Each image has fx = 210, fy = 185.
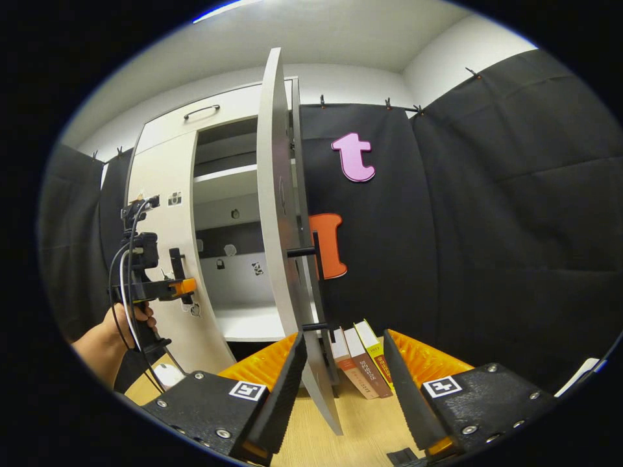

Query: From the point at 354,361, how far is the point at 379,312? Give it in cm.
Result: Around 53.6 cm.
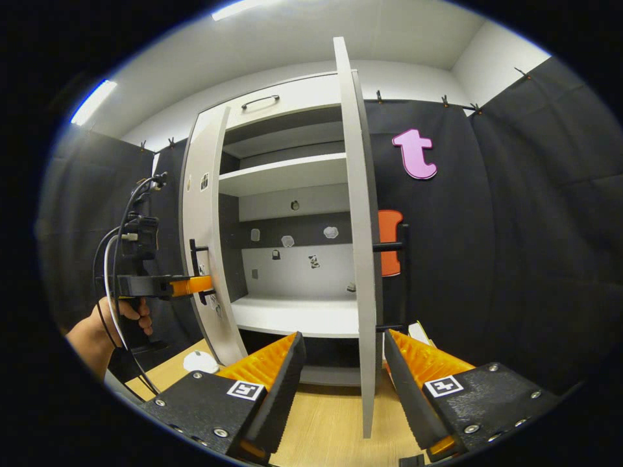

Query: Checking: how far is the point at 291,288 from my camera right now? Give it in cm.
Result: It's roughly 77.7 cm from the lens.
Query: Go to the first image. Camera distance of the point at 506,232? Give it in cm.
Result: The depth is 50.5 cm.
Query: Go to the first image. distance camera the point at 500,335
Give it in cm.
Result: Around 44.3 cm.
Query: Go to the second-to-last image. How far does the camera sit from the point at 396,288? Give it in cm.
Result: Maybe 82.9 cm.
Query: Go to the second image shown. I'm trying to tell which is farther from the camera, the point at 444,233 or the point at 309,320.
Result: Probably the point at 444,233.
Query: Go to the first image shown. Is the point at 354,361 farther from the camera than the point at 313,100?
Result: nope
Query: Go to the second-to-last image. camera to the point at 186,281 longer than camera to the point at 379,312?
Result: nope
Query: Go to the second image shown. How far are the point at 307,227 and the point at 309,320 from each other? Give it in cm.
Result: About 36.8 cm.
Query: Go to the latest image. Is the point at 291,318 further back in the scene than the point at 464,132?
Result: nope
